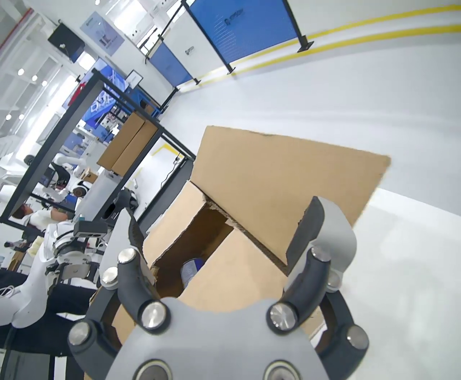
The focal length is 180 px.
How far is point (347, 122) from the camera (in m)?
1.055
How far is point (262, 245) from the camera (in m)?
0.198
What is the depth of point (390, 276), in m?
0.227
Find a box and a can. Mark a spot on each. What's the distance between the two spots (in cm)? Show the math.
Box: at (148, 130), depth ≈ 85.0 cm
Can: at (191, 267), depth ≈ 38.1 cm
Gap in the image plane ≈ 56.3 cm
Depth gap = 85.0 - 38.1 = 46.9 cm
Total distance = √(gap in the image plane² + depth gap²) = √(56.3² + 46.9²) = 73.3 cm
